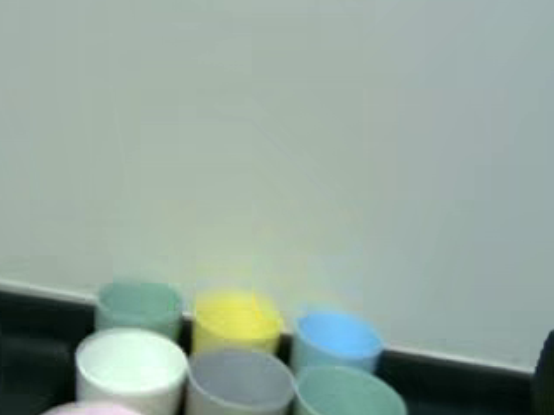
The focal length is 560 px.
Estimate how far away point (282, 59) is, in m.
0.475
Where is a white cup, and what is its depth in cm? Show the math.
Location: (131, 362)
Edges: (77, 350), (181, 393)
Size in pixels = √((181 - 77)² + (393 - 350)²) = 113 px
Physical size ≈ 7.8 cm
Depth = focal length · physical size / size in pixels = 560 · 7.8 / 113 = 38.7 cm
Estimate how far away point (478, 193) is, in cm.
49.9
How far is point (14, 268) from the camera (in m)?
0.527
